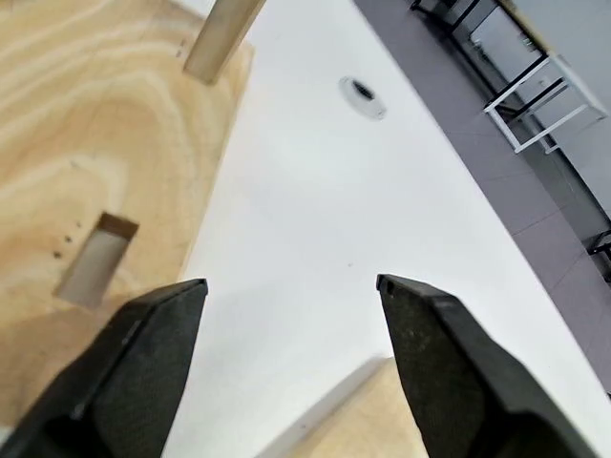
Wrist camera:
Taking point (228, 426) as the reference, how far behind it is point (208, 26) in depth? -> approx. 0.022 meters
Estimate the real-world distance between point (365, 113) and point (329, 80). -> approx. 0.049 meters
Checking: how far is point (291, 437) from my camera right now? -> approx. 0.139 meters
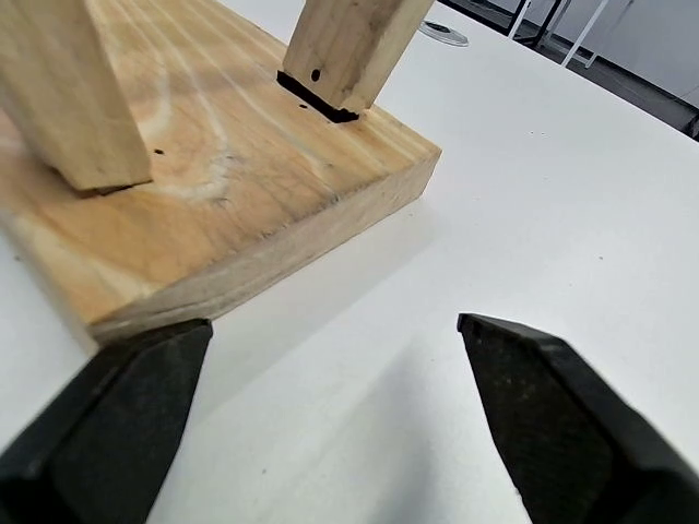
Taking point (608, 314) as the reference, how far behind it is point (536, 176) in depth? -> approx. 0.064 meters
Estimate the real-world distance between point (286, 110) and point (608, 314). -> approx. 0.179 meters
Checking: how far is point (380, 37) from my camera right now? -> approx. 0.134 meters
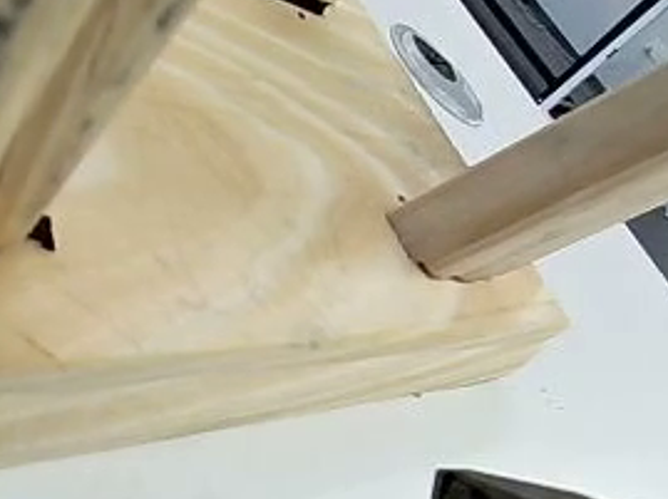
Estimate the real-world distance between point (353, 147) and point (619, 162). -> approx. 0.065 meters
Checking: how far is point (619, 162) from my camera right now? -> approx. 0.177 meters
